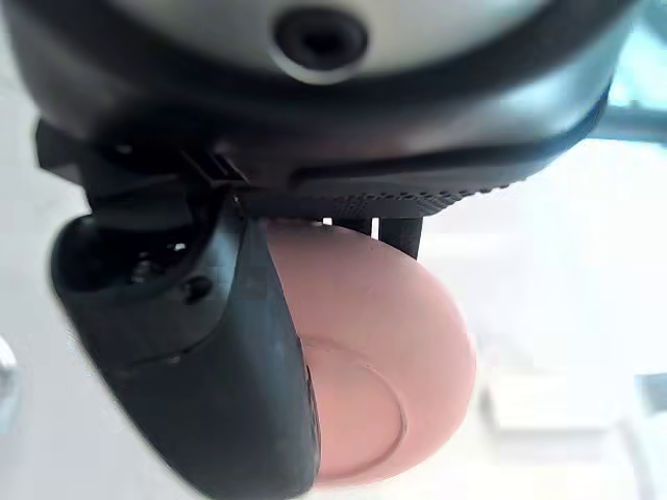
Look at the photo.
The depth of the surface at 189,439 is 7 centimeters.
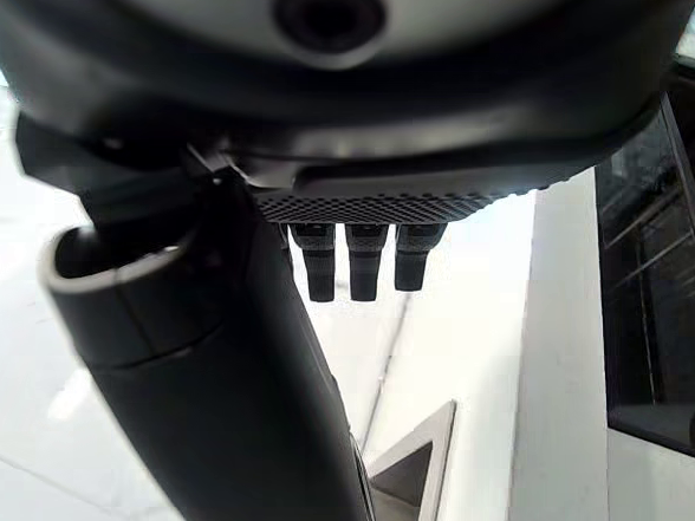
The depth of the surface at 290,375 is 7 centimeters.
